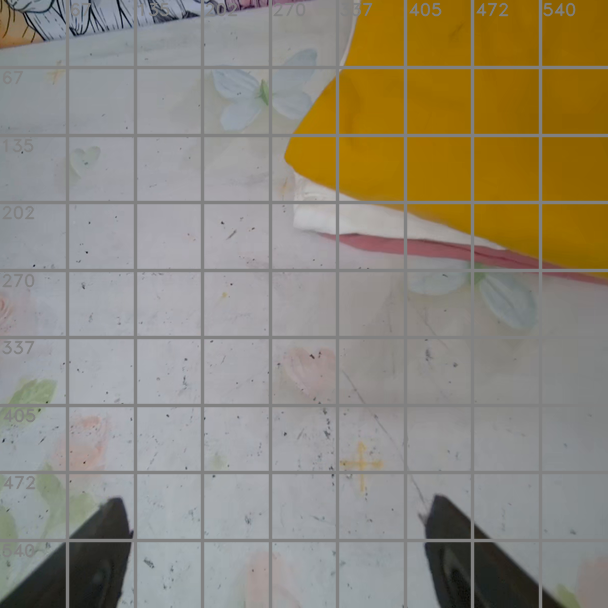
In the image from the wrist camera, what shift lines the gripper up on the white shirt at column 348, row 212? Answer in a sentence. Adjust 53 mm to the right and 43 mm up.
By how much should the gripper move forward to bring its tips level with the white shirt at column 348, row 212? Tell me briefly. Around 184 mm to go.
